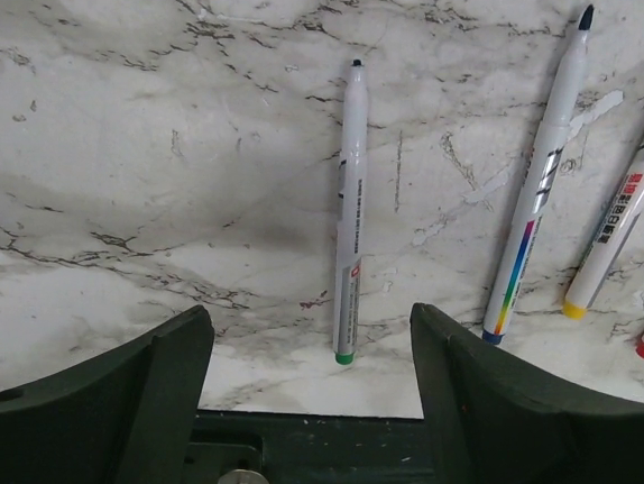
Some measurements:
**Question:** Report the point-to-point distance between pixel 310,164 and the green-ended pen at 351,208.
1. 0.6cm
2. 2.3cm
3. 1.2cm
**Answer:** 2

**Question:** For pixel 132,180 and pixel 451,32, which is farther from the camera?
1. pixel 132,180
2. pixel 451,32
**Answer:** 1

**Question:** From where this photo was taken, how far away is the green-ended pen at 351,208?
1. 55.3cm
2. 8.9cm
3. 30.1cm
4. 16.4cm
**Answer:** 4

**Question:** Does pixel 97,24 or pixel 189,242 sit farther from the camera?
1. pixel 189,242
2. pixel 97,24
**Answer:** 1

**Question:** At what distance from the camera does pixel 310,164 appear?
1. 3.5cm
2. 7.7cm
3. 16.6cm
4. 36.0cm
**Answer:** 3

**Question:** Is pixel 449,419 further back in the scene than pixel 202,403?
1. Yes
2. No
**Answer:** 2

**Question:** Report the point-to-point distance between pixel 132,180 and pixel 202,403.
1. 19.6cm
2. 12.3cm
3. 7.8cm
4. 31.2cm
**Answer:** 2

